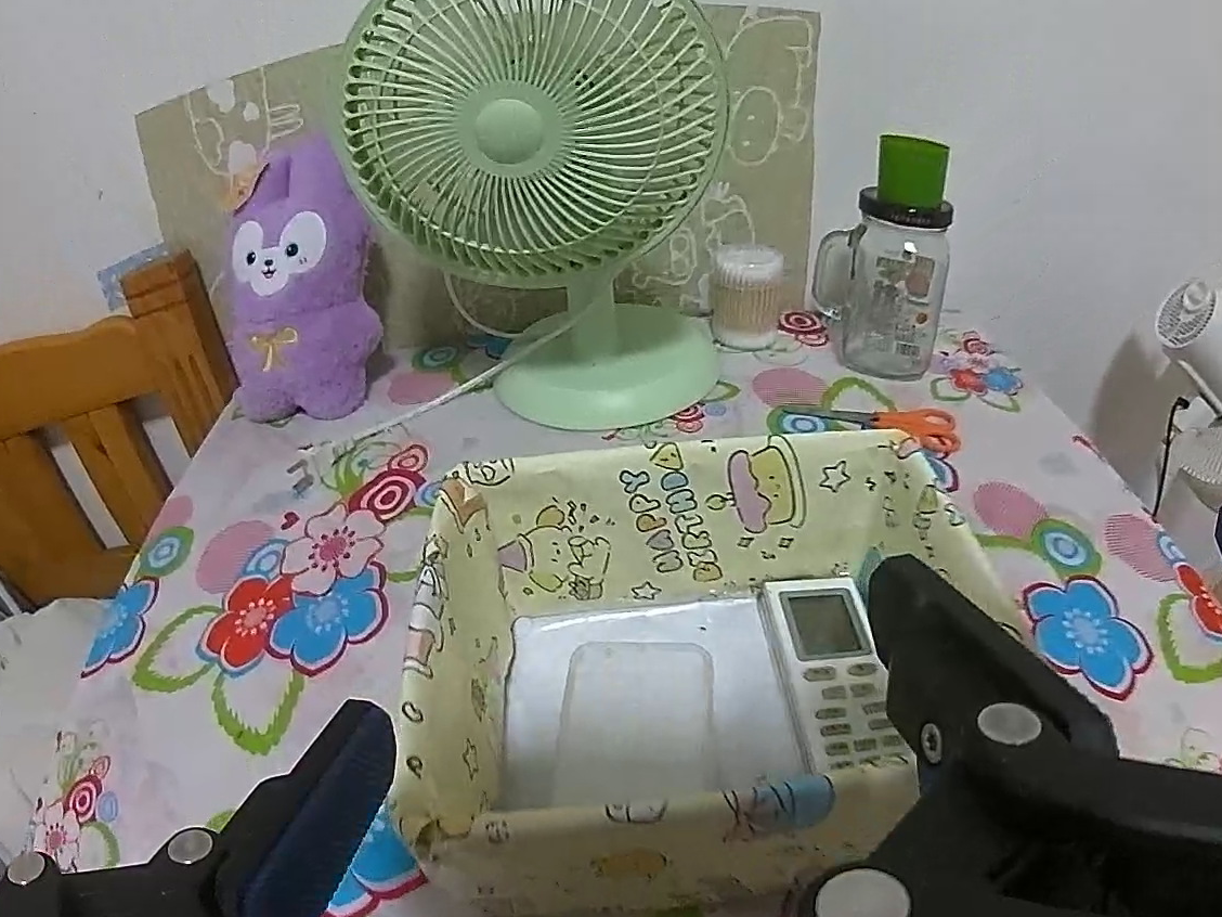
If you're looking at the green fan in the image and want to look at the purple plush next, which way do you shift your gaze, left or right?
left
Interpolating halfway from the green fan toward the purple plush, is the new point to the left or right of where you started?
left
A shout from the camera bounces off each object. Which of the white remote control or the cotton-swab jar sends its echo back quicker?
the white remote control
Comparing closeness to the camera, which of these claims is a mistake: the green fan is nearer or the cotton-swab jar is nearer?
the cotton-swab jar is nearer
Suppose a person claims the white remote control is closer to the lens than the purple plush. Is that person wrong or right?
right
